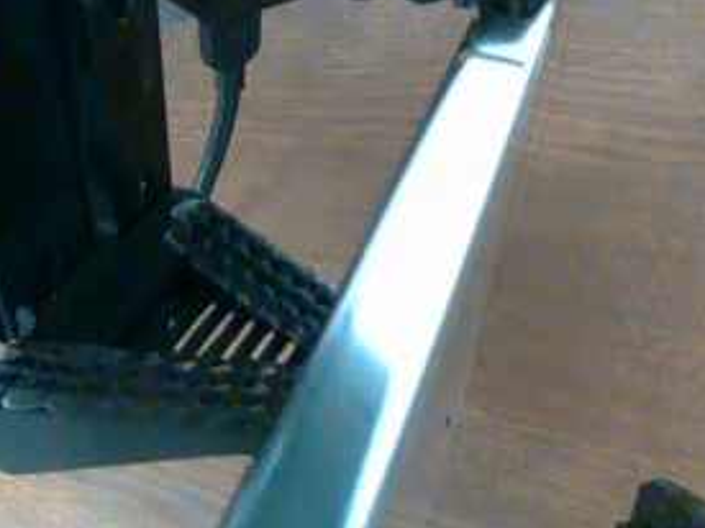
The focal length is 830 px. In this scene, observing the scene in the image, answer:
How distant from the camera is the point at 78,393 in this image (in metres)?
0.134

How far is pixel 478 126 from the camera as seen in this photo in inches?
2.87

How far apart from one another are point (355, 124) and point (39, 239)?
0.232 m

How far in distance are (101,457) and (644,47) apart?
25.5cm

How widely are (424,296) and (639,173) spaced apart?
248 millimetres

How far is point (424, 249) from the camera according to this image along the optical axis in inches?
2.64

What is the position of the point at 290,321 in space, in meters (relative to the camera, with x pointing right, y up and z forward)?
(-0.012, -0.010, 0.152)

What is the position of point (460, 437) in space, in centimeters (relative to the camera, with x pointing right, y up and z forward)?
(3.5, -5.7, 28.4)

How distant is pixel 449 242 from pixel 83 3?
3.62 inches

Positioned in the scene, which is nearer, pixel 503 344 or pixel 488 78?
pixel 488 78

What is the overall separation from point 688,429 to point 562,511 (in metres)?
0.044

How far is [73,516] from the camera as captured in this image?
0.350 meters

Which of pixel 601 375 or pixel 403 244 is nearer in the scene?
pixel 403 244

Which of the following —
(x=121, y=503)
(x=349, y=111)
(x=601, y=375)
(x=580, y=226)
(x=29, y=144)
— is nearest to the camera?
(x=29, y=144)

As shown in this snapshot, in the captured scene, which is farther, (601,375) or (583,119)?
(583,119)

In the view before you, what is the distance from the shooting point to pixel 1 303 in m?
0.145

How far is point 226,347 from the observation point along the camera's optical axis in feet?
0.519

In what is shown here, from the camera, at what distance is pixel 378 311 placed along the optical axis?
6.4 centimetres

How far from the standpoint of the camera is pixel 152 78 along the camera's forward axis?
0.158 m

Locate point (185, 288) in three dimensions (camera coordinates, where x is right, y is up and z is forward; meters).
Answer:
(-0.034, -0.005, 0.165)

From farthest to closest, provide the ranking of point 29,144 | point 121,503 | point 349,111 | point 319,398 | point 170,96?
point 170,96
point 349,111
point 121,503
point 29,144
point 319,398

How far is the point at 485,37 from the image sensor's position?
0.079 meters

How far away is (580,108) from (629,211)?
0.156ft
